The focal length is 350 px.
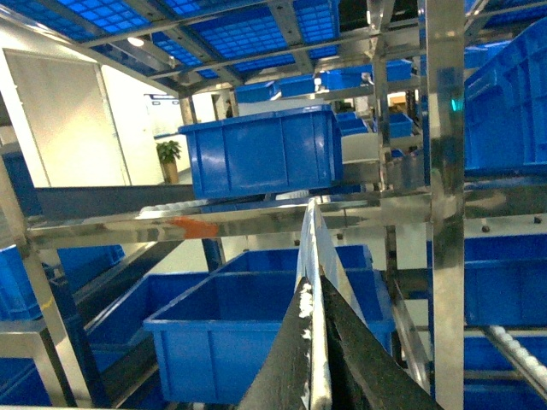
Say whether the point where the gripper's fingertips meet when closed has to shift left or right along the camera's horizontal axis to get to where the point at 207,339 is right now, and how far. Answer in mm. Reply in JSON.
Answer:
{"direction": "left", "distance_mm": 148}

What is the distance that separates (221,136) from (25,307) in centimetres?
54.2

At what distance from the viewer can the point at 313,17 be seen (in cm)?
79.5

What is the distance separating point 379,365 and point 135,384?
2.918 ft

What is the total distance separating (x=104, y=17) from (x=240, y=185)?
462 mm

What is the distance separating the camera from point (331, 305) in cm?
8.2

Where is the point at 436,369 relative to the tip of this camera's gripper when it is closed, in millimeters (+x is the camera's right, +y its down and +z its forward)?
(207, 199, 375)

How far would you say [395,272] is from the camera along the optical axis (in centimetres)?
119.1

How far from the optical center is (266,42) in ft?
2.996

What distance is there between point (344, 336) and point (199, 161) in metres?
0.771

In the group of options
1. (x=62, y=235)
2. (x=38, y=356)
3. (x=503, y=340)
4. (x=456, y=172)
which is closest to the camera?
(x=456, y=172)

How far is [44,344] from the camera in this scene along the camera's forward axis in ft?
2.086

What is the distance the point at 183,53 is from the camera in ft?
3.028

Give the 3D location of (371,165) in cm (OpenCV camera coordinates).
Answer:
(29.6, -15.4, 113.4)

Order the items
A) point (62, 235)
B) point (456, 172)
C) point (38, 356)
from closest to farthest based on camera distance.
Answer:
point (456, 172) < point (62, 235) < point (38, 356)

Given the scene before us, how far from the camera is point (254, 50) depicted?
0.952 m

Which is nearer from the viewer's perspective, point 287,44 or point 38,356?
point 38,356

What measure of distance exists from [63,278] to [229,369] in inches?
13.63

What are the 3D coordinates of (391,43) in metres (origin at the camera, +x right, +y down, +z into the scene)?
(0.303, -0.469, 0.946)

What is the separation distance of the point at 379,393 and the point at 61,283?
0.692 meters

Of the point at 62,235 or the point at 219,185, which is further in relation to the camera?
the point at 219,185

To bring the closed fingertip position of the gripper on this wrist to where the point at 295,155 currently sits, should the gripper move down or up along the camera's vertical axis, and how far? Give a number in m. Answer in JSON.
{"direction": "up", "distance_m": 0.145}

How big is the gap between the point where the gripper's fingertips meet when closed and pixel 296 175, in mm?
657

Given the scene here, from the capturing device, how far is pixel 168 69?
1.001 meters

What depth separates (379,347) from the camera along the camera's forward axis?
7.0 cm

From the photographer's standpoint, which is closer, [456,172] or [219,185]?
[456,172]

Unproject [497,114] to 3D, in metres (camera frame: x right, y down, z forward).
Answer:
(0.311, -0.141, 0.490)
